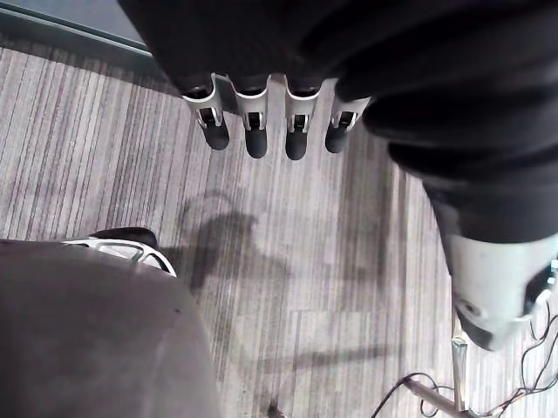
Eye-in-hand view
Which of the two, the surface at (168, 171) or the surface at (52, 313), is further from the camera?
The surface at (168, 171)

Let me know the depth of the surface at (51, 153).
0.472 metres

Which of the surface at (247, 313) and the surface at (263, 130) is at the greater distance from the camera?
The surface at (247, 313)

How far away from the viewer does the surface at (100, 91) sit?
0.506 metres

